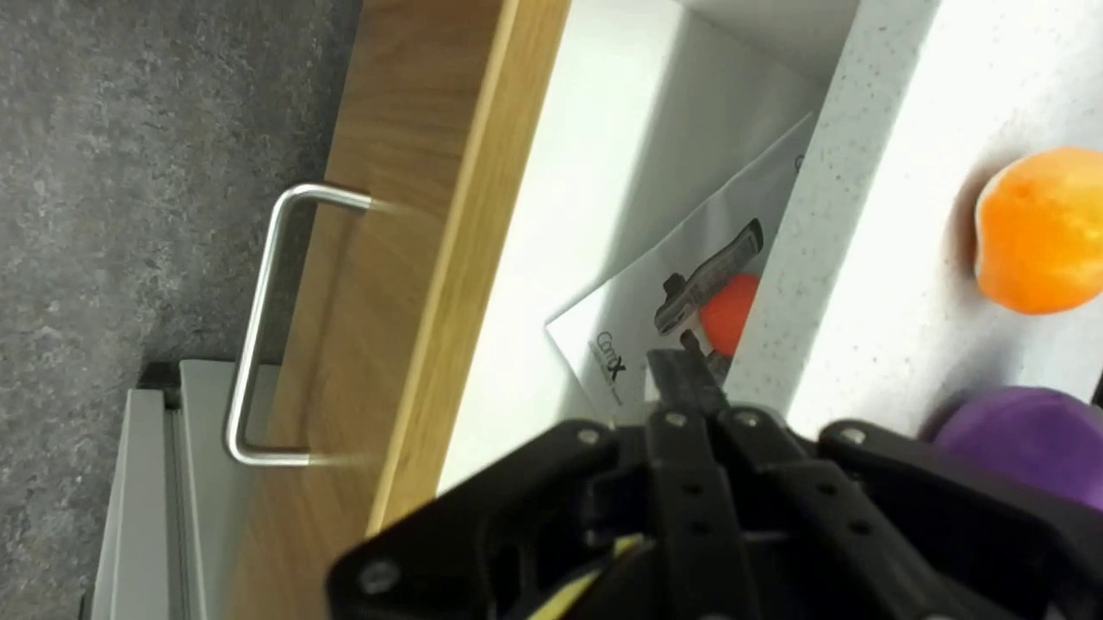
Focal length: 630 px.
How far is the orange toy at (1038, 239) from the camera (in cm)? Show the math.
Physical size ≈ 5.3 cm
Edge pixels: (1038, 153), (1038, 313)
Size in the image = 313 - 153 = 160 px
Distance from the camera = focal length * physical size / size in the image = 630 * 5.3 / 160 = 20.9 cm
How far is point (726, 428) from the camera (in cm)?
12.5
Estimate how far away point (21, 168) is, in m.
0.775
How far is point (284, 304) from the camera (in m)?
0.952
